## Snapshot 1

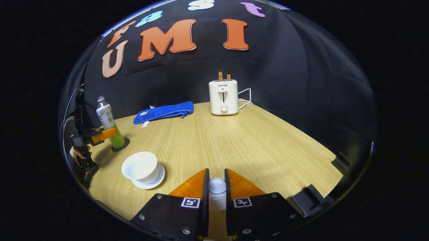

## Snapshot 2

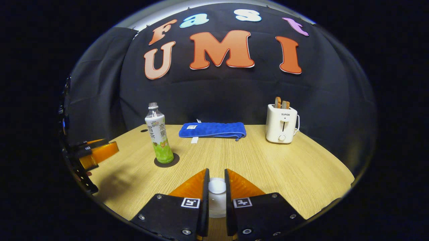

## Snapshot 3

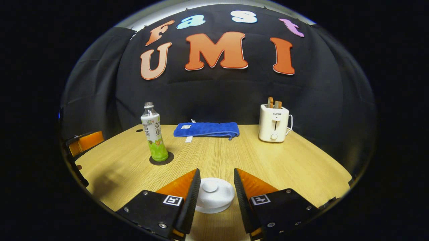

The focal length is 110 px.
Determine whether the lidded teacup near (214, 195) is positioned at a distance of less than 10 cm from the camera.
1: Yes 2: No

2

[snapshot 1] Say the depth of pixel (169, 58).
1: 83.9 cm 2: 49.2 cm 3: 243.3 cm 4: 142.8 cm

2

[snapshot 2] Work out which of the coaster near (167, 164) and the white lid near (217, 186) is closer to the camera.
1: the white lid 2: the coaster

1

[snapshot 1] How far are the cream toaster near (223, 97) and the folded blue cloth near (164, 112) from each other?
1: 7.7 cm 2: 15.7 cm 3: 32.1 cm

3

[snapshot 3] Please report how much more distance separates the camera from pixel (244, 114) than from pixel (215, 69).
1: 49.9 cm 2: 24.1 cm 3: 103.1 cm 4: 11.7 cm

4

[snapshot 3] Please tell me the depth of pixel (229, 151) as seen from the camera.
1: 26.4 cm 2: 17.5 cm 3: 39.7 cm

3

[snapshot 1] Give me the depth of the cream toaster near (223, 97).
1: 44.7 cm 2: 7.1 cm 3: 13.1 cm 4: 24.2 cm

1

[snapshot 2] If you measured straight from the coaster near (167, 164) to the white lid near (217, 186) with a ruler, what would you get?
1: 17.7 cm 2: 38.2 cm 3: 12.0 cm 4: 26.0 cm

4

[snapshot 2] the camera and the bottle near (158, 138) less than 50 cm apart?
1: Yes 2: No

1

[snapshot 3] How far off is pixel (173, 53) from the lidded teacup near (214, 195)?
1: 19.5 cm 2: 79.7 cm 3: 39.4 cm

2

